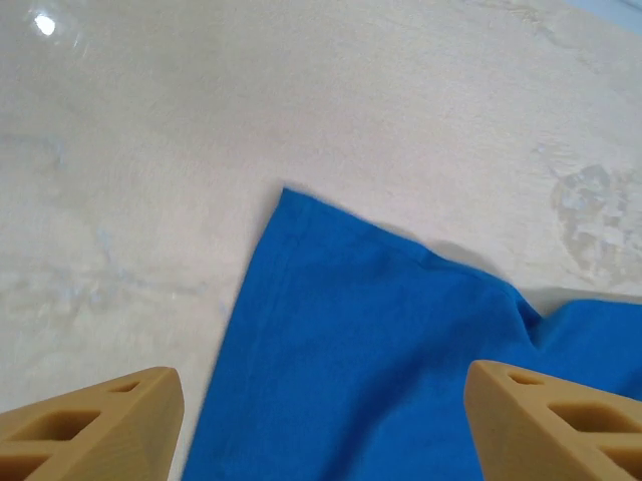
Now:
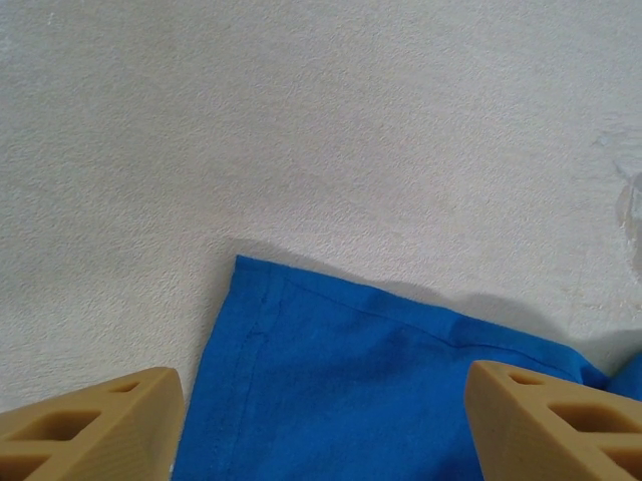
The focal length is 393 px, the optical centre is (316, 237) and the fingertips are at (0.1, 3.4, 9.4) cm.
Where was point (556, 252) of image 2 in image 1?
[504, 222]
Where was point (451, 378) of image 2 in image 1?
[423, 291]
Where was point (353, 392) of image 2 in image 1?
[353, 290]
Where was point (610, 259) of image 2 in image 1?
[546, 233]
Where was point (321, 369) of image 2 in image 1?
[333, 270]
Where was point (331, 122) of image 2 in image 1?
[349, 115]
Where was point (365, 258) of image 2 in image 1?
[368, 204]
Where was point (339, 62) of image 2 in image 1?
[356, 79]
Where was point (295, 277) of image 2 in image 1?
[320, 207]
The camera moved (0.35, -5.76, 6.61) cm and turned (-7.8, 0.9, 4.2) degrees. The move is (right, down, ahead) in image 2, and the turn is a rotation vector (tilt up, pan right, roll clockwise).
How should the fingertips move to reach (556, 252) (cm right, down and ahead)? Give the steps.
Same point in image 1: (504, 222)
Lens distortion: small
With the camera's turn undone = (504, 222) rotated by (7.8, -0.9, -4.2) degrees = (496, 154)
Shift in y = 154 − 252 = -98 px
Pixels from centre = 154 − 237 = -83 px
Depth = (focal length × move down − pixels from centre × move ahead) / shift = (393 × (-5.76) − (-83) × 6.61) / (-98) = (-2263.68 − (-548.63)) / (-98) = -1715.05 / (-98) = 17.5 cm
Right of the camera = (x − centre x) × depth / focal length = (556 − 316) × 17.5 / 393 = 10.7 cm
Down from the camera = (y − centre y) × depth / focal length = (252 − 237) × 17.5 / 393 = 0.7 cm
Offset = (right, down, depth) − fingertips = (10.7, 0.7, 17.5) − (0.1, 3.4, 9.4) = (10.6, -2.7, 8.1) cm
Between the fingers? no
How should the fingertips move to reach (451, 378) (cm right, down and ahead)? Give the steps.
Same point in image 1: (423, 291)
Lens distortion: small
With the camera's turn undone = (423, 291) rotated by (7.8, -0.9, -4.2) degrees = (417, 229)
Shift in y = 229 − 378 = -149 px
Pixels from centre = 229 − 237 = -8 px
Depth = (focal length × move down − pixels from centre × move ahead) / shift = (393 × (-5.76) − (-8) × 6.61) / (-149) = (-2263.68 − (-52.88)) / (-149) = -2210.8 / (-149) = 14.8 cm
Right of the camera = (x − centre x) × depth / focal length = (451 − 316) × 14.8 / 393 = 5.1 cm
Down from the camera = (y − centre y) × depth / focal length = (378 − 237) × 14.8 / 393 = 5.3 cm
Offset = (right, down, depth) − fingertips = (5.1, 5.3, 14.8) − (0.1, 3.4, 9.4) = (5.0, 1.9, 5.4) cm
Between the fingers? no
